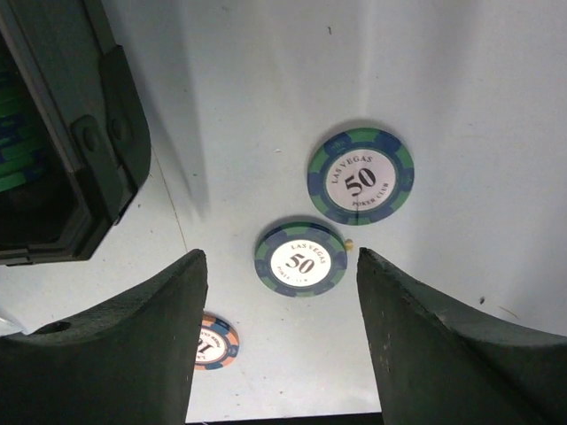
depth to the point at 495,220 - 15.4 cm
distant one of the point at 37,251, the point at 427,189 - the point at 427,189
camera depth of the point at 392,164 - 13.9 cm
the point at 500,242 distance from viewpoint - 16.0 cm
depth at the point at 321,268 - 16.8 cm
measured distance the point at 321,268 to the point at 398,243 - 3.5 cm
